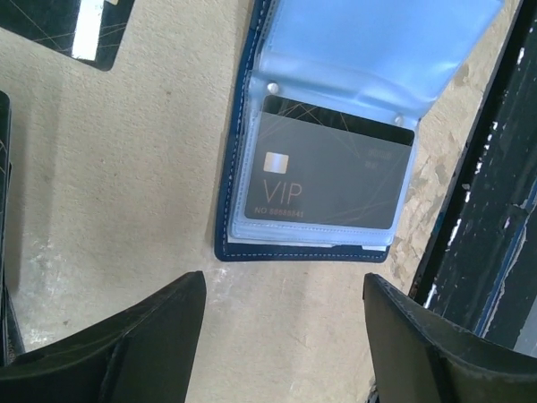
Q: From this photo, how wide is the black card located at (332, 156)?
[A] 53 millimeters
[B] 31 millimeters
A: [A] 53 millimeters
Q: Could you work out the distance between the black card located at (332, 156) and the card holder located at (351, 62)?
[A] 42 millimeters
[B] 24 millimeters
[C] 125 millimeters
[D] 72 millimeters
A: [A] 42 millimeters
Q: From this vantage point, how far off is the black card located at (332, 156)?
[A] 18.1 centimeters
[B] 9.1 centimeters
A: [A] 18.1 centimeters
